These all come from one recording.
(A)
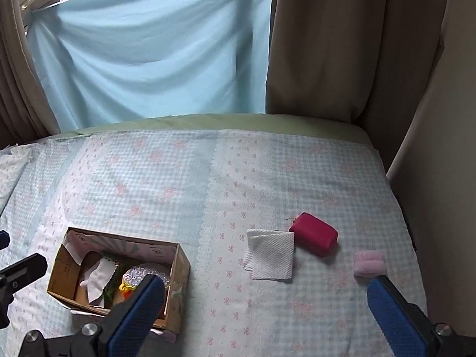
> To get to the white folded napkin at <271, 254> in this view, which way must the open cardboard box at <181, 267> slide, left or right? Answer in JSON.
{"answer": "right"}
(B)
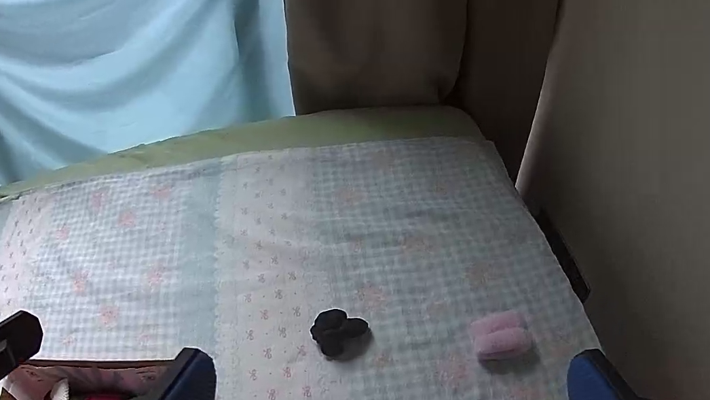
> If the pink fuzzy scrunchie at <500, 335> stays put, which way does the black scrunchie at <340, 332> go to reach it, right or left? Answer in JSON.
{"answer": "right"}
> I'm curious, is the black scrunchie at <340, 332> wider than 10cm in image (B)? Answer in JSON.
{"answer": false}
